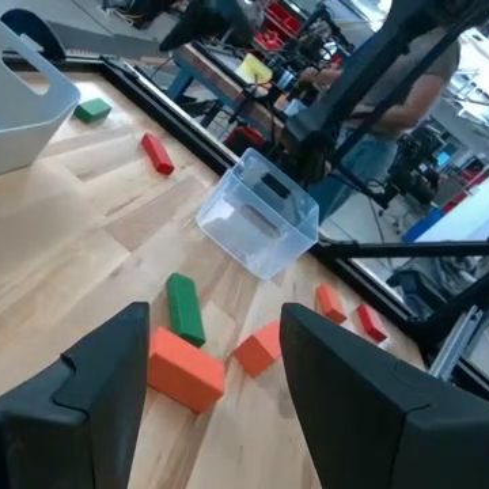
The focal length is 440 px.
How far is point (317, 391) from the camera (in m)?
0.086
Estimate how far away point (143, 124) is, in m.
0.706
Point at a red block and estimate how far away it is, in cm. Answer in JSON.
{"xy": [154, 148], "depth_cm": 62.3}
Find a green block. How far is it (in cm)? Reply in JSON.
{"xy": [186, 321], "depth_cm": 37.2}
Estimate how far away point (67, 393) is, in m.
0.062
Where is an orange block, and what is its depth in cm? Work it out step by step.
Position in the image: (186, 374)
Opposite edges: (168, 395), (196, 349)
Size in pixels = sqrt((196 - 168)^2 + (395 - 349)^2) = 54 px
True size: about 3.8 cm
Distance = focal length * true size / size in pixels = 440 * 3.8 / 54 = 31.0 cm
